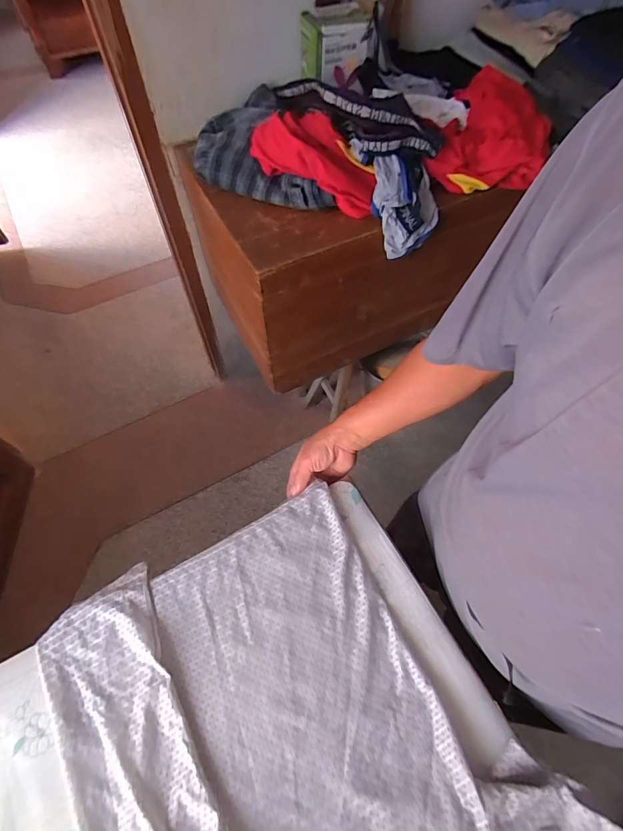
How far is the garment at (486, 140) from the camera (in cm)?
85.1
